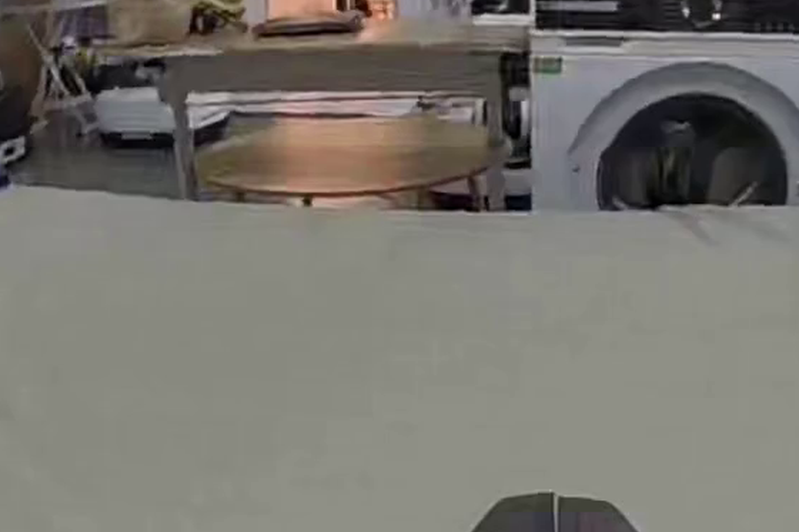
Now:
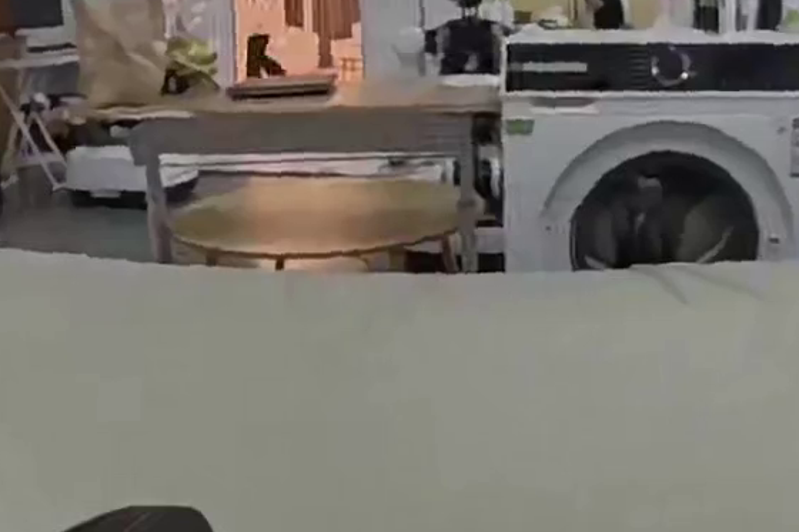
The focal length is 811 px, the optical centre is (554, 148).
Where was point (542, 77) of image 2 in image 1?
[573, 16]
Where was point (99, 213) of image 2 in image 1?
[127, 153]
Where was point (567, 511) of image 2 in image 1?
[587, 453]
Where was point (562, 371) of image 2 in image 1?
[587, 312]
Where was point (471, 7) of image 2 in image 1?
out of view
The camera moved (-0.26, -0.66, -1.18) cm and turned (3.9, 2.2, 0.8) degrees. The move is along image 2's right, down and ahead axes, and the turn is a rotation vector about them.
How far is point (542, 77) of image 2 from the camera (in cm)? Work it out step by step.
In image 1: (573, 16)
Lens distortion: small
Corrected for the turn = (573, 16) rotated by (-3.9, -2.2, -0.8) degrees = (540, 72)
Shift in y = 72 - 77 = -5 px, too small to triangulate
Estimated depth: about 139.1 cm
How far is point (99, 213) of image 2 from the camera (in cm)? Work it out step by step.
In image 1: (127, 153)
Lens distortion: too large to triangulate
Estimated depth: about 356.9 cm
